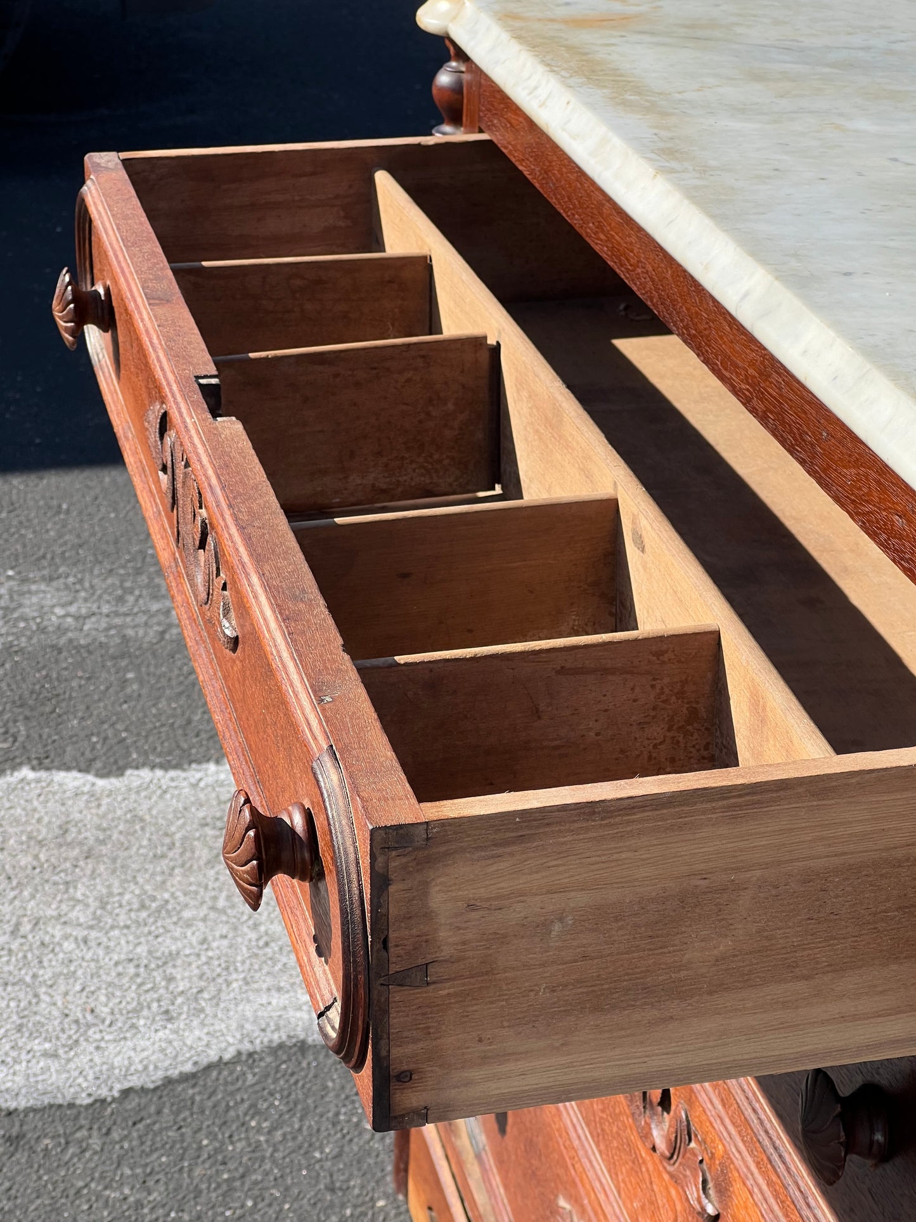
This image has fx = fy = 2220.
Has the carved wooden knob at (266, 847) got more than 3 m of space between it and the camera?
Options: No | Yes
No
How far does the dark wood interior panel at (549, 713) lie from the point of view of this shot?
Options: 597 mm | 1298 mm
1298 mm
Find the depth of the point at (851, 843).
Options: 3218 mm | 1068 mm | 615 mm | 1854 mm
1068 mm
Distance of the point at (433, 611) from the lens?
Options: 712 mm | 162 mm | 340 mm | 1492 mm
1492 mm
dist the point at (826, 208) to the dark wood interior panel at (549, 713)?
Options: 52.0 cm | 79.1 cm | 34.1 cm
34.1 cm
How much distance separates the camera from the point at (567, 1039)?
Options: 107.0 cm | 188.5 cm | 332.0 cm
107.0 cm
